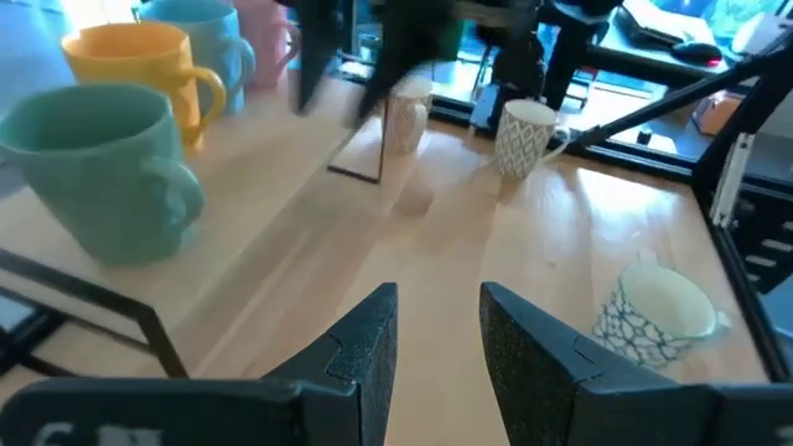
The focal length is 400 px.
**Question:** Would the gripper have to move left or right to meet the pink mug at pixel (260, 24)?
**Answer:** left

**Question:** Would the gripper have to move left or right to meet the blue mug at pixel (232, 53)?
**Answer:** left

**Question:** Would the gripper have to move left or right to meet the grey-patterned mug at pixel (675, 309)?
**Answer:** right

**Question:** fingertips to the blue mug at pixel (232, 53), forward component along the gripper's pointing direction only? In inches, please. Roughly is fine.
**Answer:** 13 in

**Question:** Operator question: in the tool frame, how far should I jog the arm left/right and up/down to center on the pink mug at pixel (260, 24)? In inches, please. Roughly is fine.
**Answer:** 7 in left and 5 in up

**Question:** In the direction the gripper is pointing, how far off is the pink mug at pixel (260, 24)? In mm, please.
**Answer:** 396 mm

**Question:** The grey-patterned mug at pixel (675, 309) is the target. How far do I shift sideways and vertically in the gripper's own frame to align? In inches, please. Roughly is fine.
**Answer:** 10 in right and 6 in down

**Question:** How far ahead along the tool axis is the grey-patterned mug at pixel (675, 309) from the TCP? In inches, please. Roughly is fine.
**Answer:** 9 in

